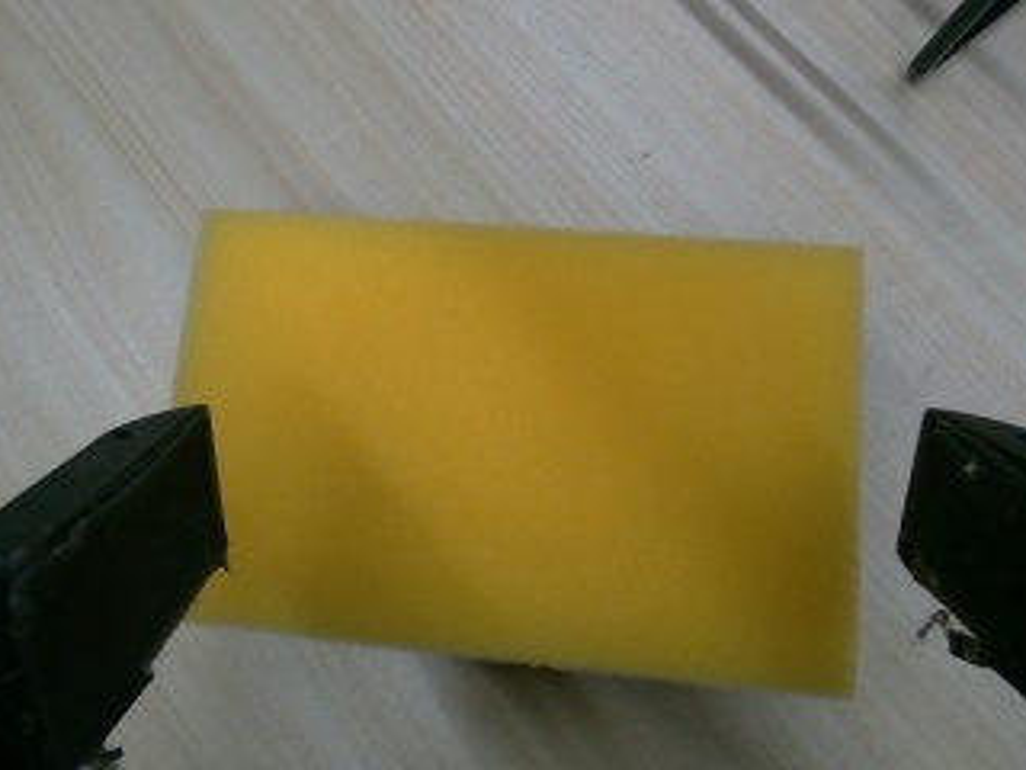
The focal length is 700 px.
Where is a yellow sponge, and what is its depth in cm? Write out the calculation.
Location: (524, 466)
Opposite edges: (507, 659), (532, 230)
Span in pixels = sqrt((532 - 507)^2 + (659 - 230)^2) = 430 px
Real span ≈ 7.1 cm
Distance = focal length * real span / span in pixels = 700 * 7.1 / 430 = 11.6 cm
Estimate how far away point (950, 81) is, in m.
0.148
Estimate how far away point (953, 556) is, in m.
0.080
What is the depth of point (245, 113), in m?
0.162
